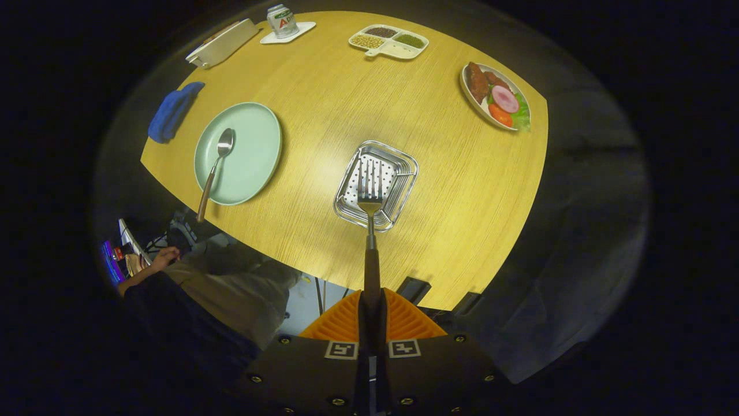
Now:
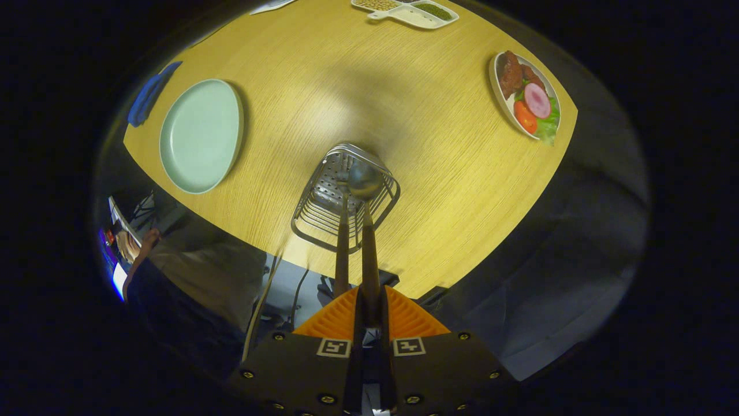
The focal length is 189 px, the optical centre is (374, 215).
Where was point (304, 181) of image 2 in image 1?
[333, 192]
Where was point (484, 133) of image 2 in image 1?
[472, 135]
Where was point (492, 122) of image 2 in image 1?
[476, 124]
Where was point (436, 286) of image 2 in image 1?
[469, 292]
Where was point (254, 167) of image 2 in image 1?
[288, 181]
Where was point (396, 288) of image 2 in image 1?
[430, 298]
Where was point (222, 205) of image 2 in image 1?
[253, 221]
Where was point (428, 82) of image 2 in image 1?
[419, 103]
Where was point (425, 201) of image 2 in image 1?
[440, 199]
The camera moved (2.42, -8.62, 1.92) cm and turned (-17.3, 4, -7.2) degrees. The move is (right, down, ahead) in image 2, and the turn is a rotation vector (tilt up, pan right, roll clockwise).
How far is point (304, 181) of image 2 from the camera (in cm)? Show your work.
Match in image 1: (333, 192)
Lens distortion: too large to triangulate
Depth by eye ≈ 24.7 cm
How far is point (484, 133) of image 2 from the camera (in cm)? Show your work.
Match in image 1: (472, 135)
Lens distortion: too large to triangulate
Depth by eye ≈ 22.0 cm
